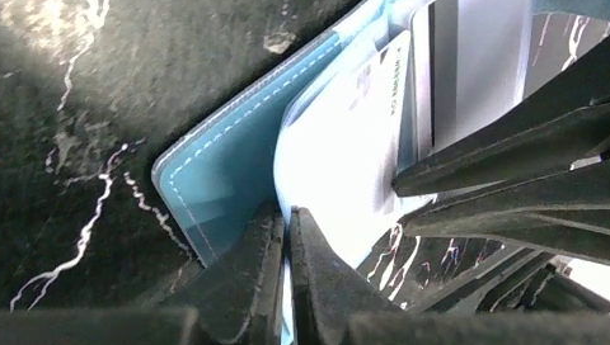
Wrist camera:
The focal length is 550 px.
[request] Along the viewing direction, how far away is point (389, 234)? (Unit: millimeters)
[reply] I'd estimate 227 millimeters.
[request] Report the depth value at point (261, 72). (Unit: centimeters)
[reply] I'd say 13.1 centimeters.
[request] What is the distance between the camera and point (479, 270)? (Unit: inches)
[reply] Roughly 13.9 inches.
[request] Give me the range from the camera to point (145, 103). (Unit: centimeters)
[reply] The camera is 11.1 centimeters from point (145, 103).
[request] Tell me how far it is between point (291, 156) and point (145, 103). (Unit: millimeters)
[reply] Estimated: 40 millimeters.
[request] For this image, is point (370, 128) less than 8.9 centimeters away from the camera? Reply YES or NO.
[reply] NO.
